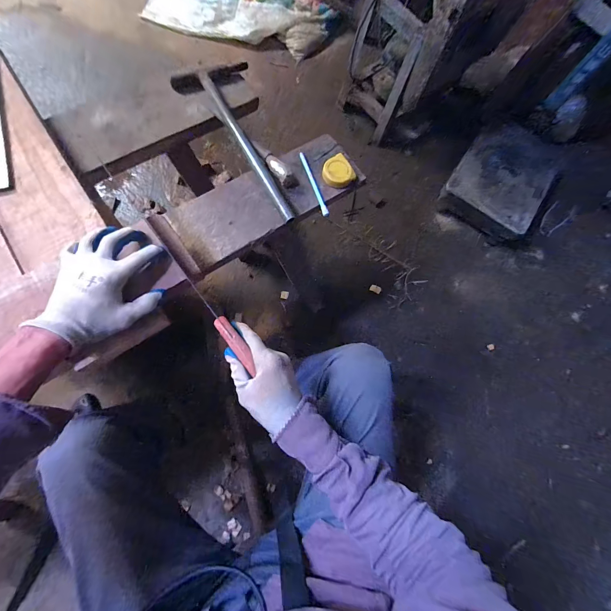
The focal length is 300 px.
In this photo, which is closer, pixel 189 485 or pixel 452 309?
pixel 189 485

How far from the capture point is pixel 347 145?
1.28m

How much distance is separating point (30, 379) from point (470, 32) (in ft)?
5.54

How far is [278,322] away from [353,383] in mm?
584

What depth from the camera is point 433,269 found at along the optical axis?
1.17 meters

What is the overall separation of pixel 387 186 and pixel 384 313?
56.0 cm

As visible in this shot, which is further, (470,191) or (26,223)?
(470,191)

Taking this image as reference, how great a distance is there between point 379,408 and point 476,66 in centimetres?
144.9

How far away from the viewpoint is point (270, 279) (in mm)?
1025

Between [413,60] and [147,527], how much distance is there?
1.31 metres

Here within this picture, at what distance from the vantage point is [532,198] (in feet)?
3.52

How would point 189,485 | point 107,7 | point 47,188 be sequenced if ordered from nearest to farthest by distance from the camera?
point 47,188, point 189,485, point 107,7

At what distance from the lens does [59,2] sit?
126.7cm

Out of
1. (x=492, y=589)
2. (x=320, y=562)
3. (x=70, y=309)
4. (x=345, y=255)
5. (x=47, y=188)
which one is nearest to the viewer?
(x=492, y=589)

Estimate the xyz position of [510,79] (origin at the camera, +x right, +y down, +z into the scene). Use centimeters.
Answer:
(80.4, -88.5, 117.5)

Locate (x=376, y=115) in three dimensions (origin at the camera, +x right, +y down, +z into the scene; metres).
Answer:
(0.274, -0.734, 1.159)

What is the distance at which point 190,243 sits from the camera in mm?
531

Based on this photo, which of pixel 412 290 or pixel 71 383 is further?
pixel 412 290

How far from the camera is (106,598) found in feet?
1.24

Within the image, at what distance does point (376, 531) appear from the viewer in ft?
1.11

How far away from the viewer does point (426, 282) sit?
41.20 inches

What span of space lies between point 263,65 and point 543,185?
122.9cm

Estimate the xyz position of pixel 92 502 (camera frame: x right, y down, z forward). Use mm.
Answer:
(-288, 267, 406)
